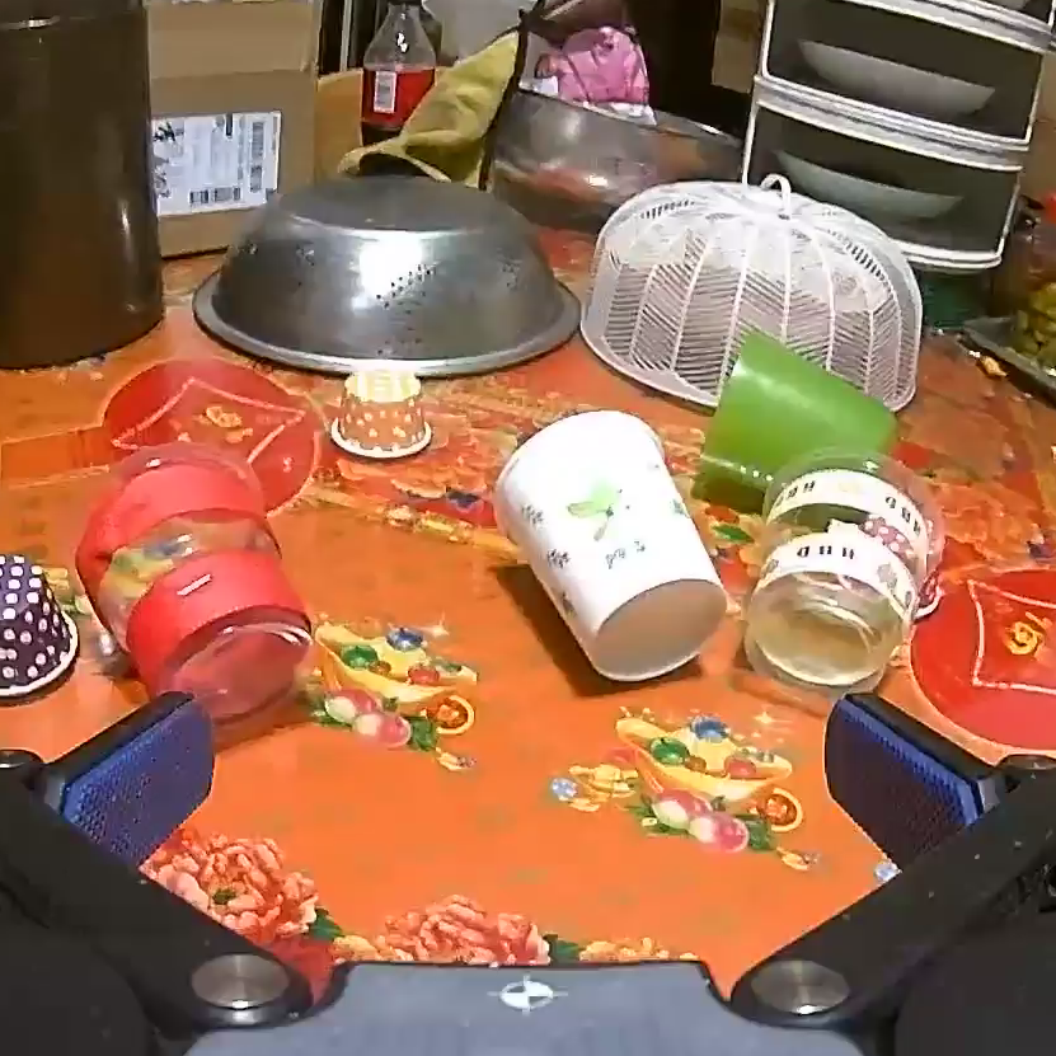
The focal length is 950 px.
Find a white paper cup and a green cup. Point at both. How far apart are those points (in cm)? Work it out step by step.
White paper cup: at (591, 503), depth ≈ 30.9 cm
Green cup: at (782, 406), depth ≈ 40.6 cm
Offset in the image plane ≈ 10.1 cm
Depth offset = 40.6 − 30.9 = 9.7 cm
Straight-line distance = √(offset in the image plane² + depth offset²) = √(10.1² + 9.7²) = 14.0 cm
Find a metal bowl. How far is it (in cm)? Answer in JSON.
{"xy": [379, 268], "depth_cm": 52.6}
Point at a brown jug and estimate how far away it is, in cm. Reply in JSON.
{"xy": [41, 216], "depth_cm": 46.6}
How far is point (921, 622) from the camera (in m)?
0.376
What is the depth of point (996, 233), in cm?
67.5
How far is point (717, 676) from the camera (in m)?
0.338
